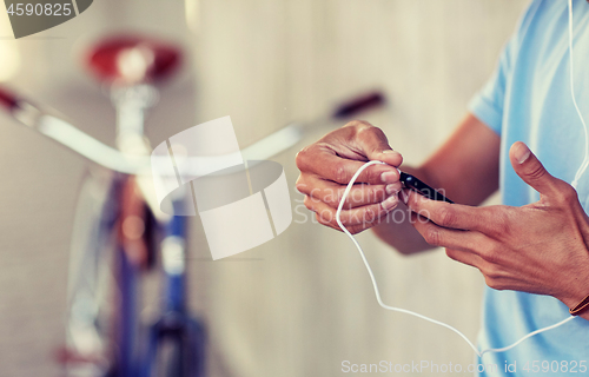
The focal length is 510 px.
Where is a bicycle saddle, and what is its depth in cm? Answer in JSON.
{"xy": [133, 59], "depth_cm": 101.5}
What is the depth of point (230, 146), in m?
0.67
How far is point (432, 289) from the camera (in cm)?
80.2
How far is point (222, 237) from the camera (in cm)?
66.7
